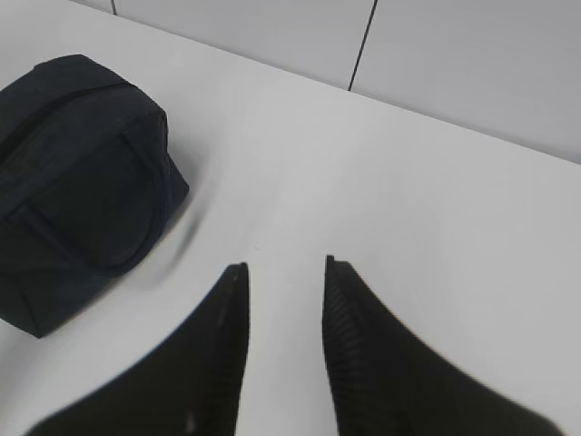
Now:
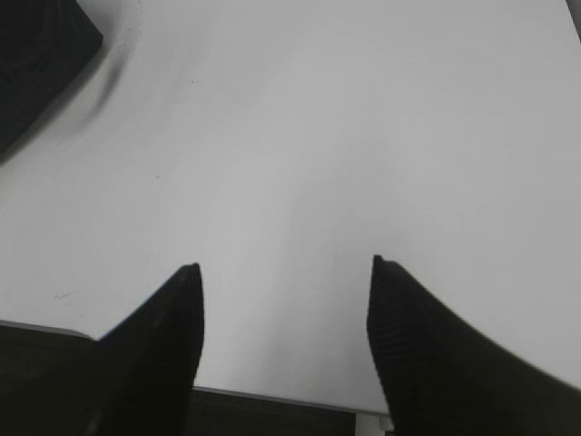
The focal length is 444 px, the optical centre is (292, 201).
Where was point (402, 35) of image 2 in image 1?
[450, 231]
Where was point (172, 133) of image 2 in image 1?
hidden
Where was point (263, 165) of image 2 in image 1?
[303, 354]
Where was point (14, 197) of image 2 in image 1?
[95, 348]
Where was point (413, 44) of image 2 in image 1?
[458, 243]
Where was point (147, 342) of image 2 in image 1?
on the gripper
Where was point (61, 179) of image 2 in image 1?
[134, 335]
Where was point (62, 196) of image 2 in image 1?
[133, 354]
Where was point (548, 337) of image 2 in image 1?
out of view
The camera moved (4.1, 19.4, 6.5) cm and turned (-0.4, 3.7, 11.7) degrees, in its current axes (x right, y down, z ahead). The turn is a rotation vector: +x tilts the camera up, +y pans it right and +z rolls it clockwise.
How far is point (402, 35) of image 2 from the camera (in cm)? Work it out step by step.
Match in image 1: (450, 231)
Lens distortion: small
Without the rotation = (450, 231) rotated by (0.4, -3.7, -11.7) degrees = (421, 198)
Parallax in y = 198 − 35 = 163 px
Pixels from centre = 198 − 201 = -3 px
Depth = (focal length × move down − pixels from centre × move ahead) ÷ parallax = (444 × 19.4 − (-3) × 6.5) ÷ 163 = (8613.6 − (-19.5)) ÷ 163 = 8633.1 ÷ 163 = 53.0 cm
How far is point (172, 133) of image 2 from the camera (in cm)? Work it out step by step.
Match in image 1: hidden, so can't triangulate
Estimated depth ≈ 44.0 cm
